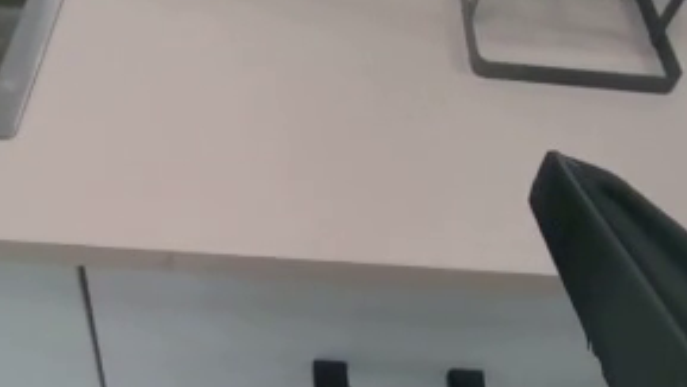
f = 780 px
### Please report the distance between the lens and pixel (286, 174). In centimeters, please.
Pixel (286, 174) sits 38 centimeters from the camera.

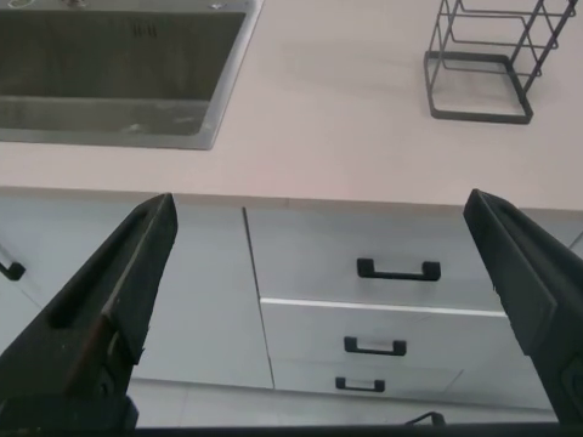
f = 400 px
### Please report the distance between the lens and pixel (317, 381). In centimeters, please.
Pixel (317, 381) sits 86 centimeters from the camera.

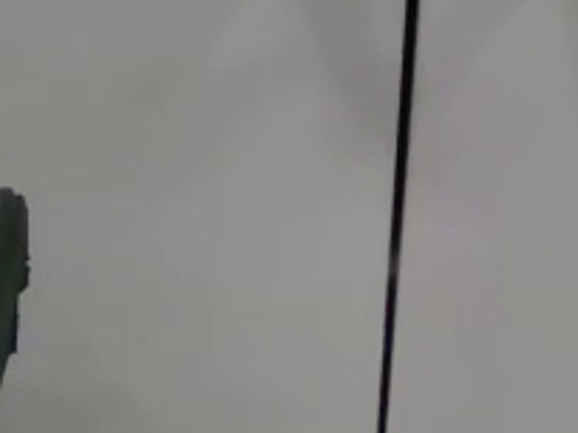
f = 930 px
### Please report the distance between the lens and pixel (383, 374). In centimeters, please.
Pixel (383, 374) sits 43 centimeters from the camera.

